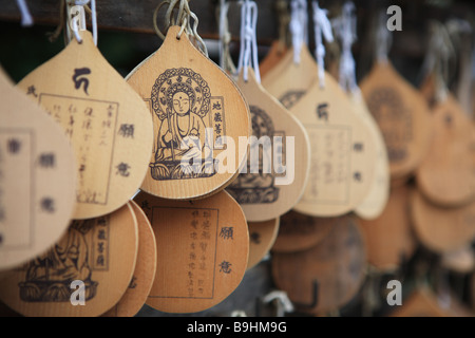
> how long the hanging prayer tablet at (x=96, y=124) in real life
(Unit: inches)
Approx. 3.9 inches.
